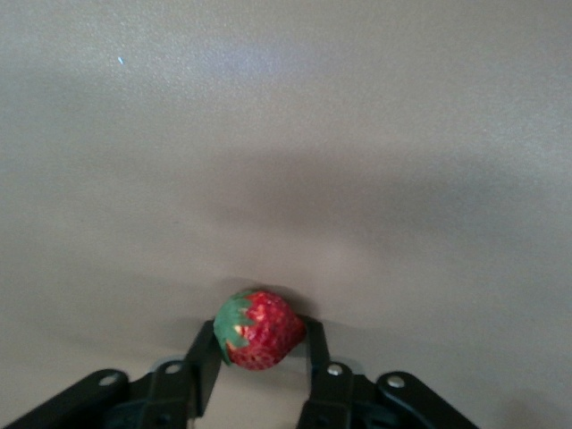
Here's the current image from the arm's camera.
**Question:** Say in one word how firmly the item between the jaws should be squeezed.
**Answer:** Gently

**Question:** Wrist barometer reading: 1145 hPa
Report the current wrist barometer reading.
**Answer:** 1145 hPa

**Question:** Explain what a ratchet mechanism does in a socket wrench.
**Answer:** It lets the handle swing back freely while turning the fastener in only one direction.

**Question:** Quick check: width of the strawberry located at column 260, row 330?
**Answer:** 3.4 centimeters

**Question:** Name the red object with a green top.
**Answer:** A strawberry, possibly fake

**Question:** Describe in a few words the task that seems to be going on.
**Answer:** Gripping a strawberry

